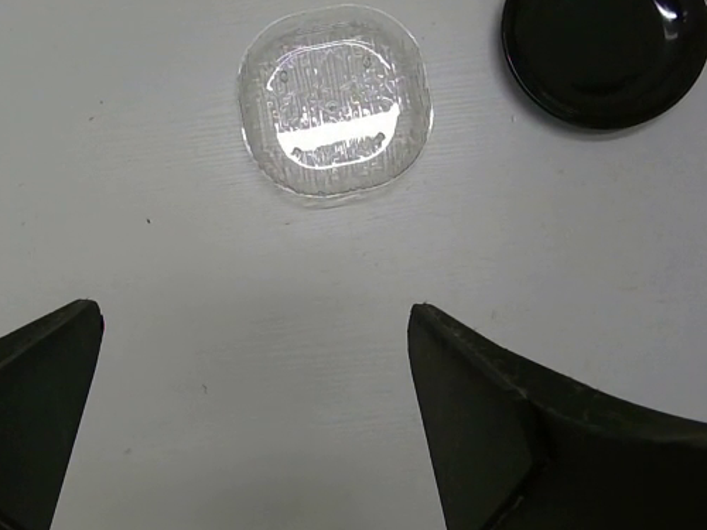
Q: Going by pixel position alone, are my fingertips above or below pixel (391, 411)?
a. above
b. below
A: a
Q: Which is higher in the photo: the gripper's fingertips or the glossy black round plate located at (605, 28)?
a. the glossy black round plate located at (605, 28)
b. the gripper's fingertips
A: a
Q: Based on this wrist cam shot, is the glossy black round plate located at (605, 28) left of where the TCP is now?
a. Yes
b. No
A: b
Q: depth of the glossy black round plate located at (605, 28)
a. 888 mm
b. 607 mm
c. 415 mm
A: c
